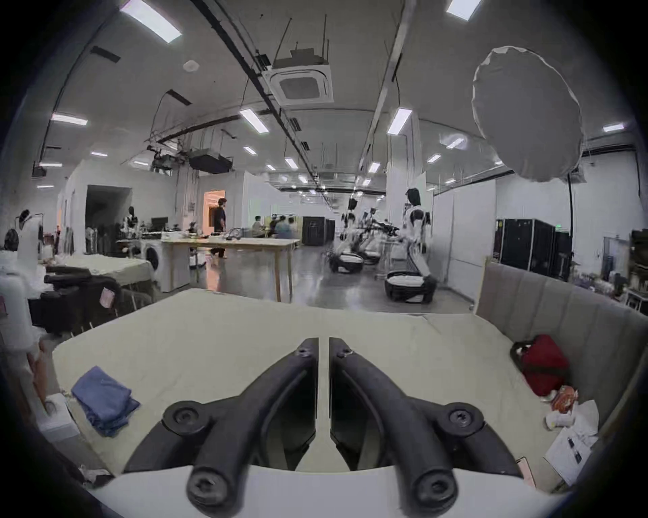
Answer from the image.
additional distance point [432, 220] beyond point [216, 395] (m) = 3.17
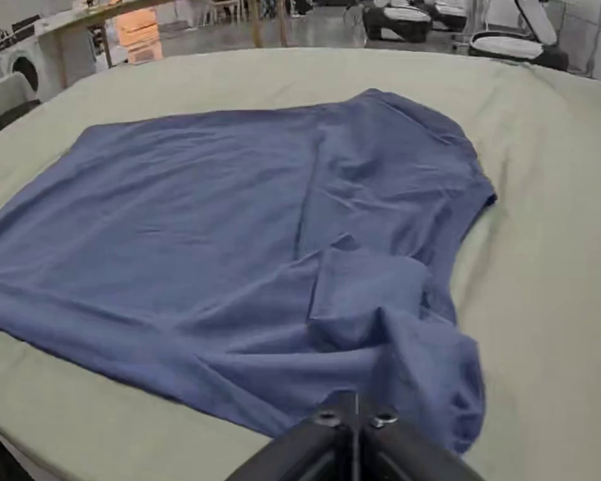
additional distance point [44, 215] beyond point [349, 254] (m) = 0.11
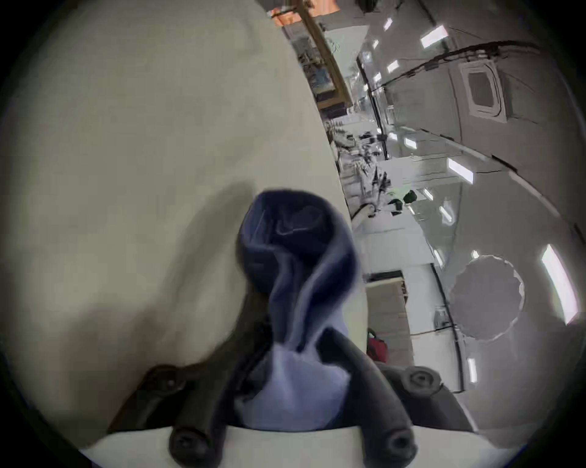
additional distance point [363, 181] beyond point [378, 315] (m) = 2.50
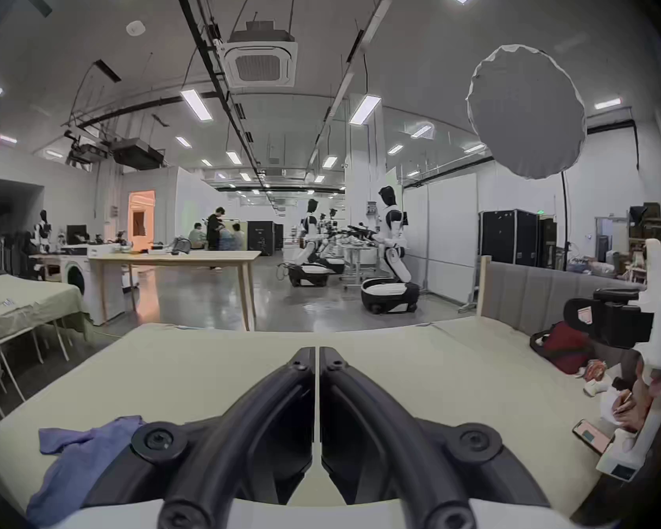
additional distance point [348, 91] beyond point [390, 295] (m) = 2.51
